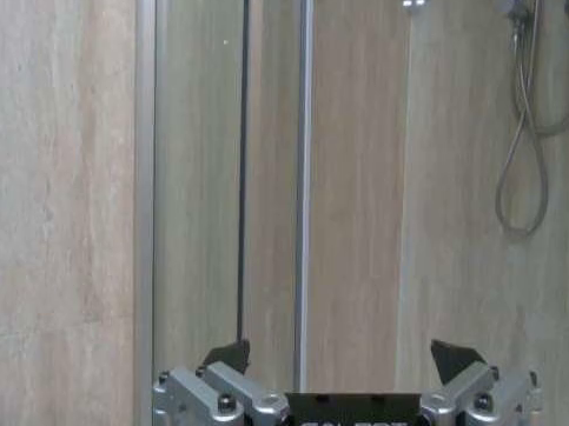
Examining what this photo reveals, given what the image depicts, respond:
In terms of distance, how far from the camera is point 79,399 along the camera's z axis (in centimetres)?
77.0

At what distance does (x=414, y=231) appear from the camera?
1261mm

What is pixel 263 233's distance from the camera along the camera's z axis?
498mm

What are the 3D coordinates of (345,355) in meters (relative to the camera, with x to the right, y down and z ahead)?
(0.191, 0.336, 1.186)

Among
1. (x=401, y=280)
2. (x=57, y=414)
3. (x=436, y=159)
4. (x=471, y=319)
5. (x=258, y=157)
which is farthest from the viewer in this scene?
(x=401, y=280)

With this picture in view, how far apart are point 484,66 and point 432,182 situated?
0.980 feet

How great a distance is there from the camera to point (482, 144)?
42.17 inches

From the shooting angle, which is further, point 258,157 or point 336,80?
point 336,80

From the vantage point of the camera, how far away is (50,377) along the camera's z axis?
29.20 inches

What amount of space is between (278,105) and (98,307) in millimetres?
523

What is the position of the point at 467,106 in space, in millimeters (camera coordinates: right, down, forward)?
(546, -241, 1111)

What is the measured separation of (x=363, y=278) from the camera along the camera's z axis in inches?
47.68

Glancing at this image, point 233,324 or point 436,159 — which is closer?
point 233,324

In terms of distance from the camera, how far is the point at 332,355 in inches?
45.43

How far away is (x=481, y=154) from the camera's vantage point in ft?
3.523

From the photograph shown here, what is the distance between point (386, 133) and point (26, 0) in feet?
3.111

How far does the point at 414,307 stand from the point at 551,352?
0.425 m

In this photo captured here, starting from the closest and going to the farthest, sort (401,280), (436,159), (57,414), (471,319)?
(57,414), (471,319), (436,159), (401,280)

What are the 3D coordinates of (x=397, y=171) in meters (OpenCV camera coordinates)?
(0.383, -0.108, 1.281)

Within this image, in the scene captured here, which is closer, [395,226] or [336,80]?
[336,80]

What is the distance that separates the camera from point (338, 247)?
3.765ft

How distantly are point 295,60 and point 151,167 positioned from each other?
43.4 cm

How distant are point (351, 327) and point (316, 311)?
0.165 m
